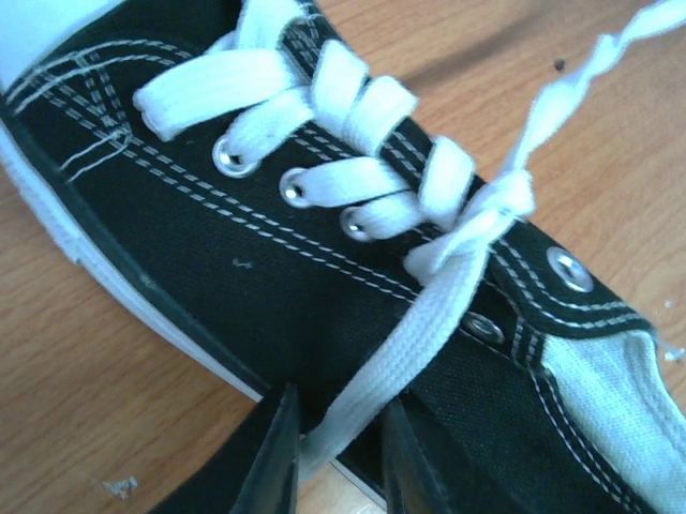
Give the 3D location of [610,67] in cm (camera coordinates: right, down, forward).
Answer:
(12.0, -8.5, 18.3)

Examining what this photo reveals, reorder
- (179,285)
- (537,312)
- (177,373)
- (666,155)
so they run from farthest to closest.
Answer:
(666,155) > (177,373) > (179,285) > (537,312)

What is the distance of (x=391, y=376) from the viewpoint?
8.0 cm

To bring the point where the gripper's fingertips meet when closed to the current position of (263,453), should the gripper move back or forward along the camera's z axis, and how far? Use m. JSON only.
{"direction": "back", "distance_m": 0.032}

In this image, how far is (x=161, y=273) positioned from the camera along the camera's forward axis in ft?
0.307

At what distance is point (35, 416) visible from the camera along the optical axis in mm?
104

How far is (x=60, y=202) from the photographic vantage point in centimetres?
9.3

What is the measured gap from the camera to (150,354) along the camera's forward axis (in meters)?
0.114

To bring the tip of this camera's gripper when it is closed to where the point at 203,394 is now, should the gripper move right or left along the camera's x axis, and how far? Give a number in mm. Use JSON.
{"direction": "left", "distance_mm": 38}

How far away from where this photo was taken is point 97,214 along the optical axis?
0.304ft

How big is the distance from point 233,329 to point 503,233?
0.060m

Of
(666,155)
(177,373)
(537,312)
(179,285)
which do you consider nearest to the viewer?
(537,312)

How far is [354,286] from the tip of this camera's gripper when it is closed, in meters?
0.028

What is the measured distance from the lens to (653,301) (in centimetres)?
16.2

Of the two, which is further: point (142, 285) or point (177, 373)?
point (177, 373)

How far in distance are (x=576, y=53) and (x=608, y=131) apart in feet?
0.123

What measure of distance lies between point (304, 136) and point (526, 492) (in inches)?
3.77

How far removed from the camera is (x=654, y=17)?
0.198 meters

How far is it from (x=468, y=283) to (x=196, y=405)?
0.082m

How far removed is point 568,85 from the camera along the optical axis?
171mm

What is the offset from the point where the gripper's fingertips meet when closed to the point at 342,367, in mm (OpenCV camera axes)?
(0, -9, 1)

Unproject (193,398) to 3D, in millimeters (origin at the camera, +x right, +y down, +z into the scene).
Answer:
(-40, 38, 114)

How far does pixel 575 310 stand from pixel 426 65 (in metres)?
0.118

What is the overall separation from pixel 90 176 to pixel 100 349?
4.8 cm

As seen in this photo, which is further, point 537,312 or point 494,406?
point 494,406

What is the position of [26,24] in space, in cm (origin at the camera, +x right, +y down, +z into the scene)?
(-6.6, -5.0, 8.8)

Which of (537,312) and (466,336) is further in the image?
(466,336)
